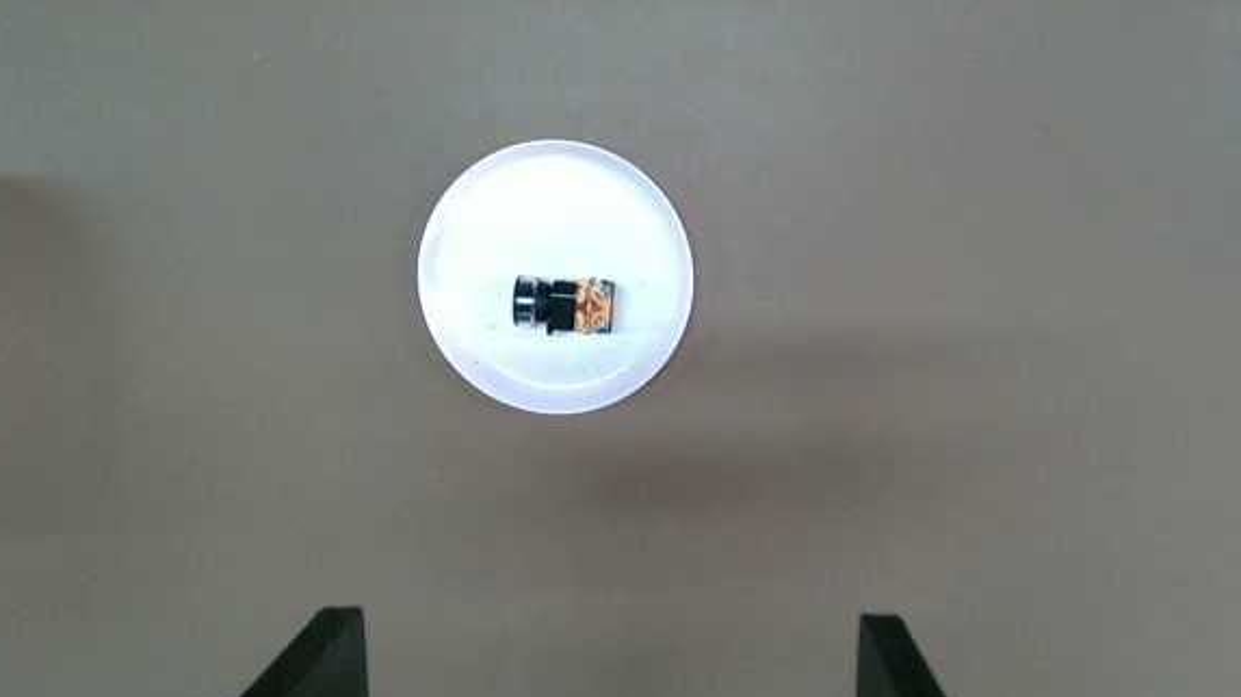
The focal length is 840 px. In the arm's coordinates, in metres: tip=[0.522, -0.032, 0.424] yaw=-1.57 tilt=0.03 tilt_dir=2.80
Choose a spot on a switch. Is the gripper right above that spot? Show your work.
Switch: at (555, 304)
Going straight down, the gripper lands at: (658, 330)
Error right in the image ~ -0.068 m
Error up in the image ~ 0.021 m
Image right, in the arm's axes = (cos(yaw), sin(yaw)) = (cos(-1.57), sin(-1.57)) = (0.001, -1.000)
Image up, in the arm's axes = (-sin(yaw), cos(yaw)) = (1.000, 0.001)
Move = error right * image right + error up * image up = -0.068 * (0.001, -1.000) + 0.021 * (1.000, 0.001) = (0.021, 0.068) m
Target = tip + move = (0.522, -0.032) + (0.021, 0.068) = (0.543, 0.036) m
Length of the move = sqrt(0.021**2 + 0.068**2) = 0.071 m
Lined up (within 0.02 m)? 0.071 >= 0.02, so no
